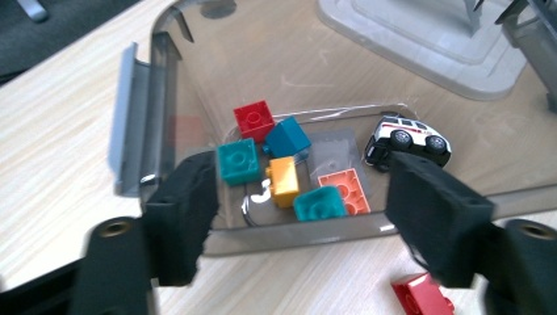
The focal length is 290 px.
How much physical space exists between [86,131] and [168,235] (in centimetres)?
28.1

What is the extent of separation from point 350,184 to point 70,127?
285 millimetres

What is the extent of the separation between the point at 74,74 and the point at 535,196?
414mm

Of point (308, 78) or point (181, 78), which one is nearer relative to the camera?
point (181, 78)

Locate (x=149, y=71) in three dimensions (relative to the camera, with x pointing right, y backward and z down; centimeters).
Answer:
(-7.2, -15.9, -4.8)

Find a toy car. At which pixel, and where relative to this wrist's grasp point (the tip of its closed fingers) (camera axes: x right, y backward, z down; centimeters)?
(409, 139), offset (9.5, -11.5, -2.2)

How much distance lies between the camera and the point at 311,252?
23.7 cm

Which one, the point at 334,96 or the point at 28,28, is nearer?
the point at 334,96

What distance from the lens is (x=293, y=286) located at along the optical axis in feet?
0.742

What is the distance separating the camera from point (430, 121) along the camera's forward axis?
0.945ft

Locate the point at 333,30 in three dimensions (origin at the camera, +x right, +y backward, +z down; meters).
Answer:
(0.066, -0.344, -0.154)

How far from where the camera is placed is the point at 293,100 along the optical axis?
301 millimetres

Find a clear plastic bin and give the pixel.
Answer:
[163, 99]

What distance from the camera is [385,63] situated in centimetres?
32.1

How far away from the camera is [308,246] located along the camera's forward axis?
11.6 centimetres

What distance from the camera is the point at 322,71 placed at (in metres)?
0.318

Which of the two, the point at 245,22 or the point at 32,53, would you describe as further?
the point at 32,53

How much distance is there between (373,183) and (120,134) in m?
0.207

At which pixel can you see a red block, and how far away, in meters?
[254, 118], 0.265 meters

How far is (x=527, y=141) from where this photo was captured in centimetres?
27.7
